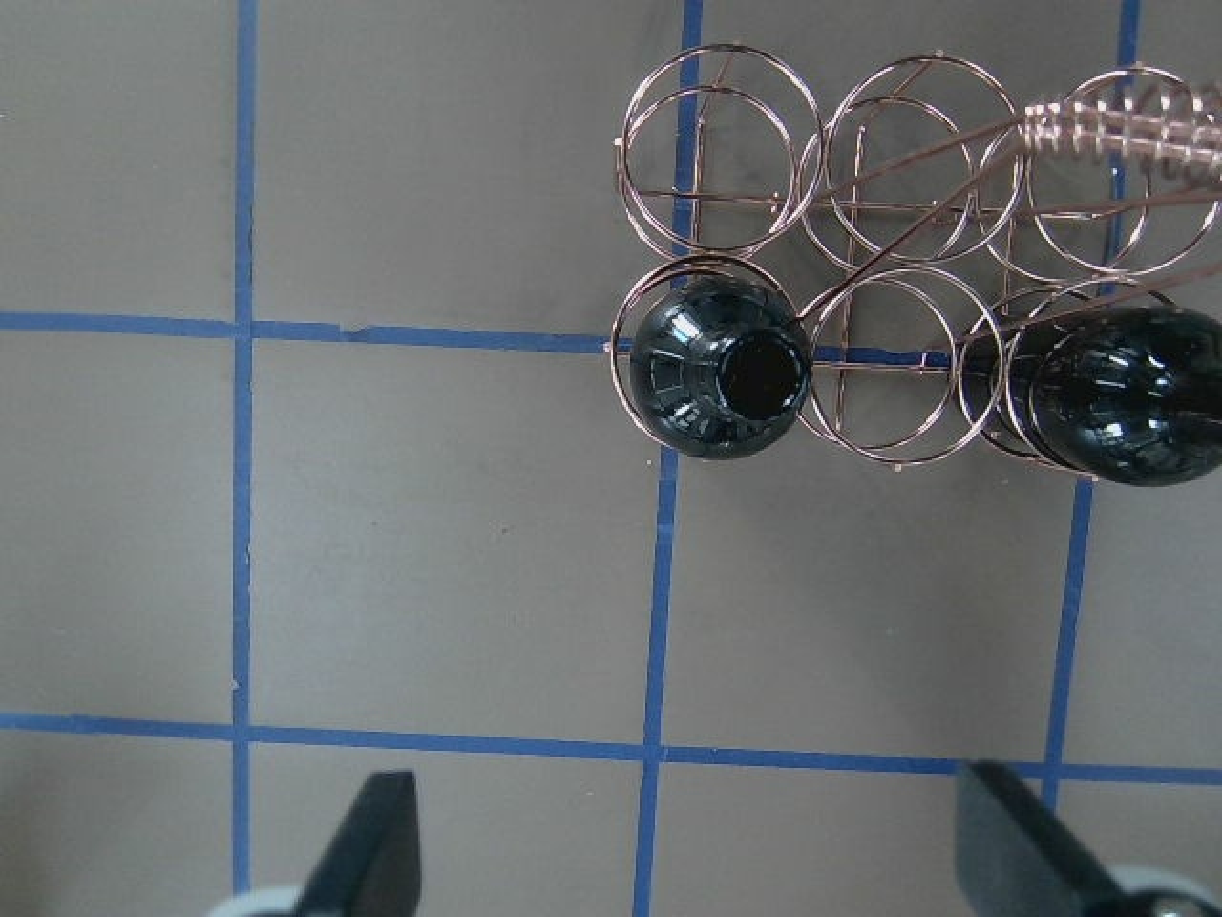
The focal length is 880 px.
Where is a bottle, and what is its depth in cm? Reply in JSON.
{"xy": [718, 363], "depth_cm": 24.6}
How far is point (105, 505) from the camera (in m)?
0.511
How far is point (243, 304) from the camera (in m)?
0.497
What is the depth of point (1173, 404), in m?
0.319
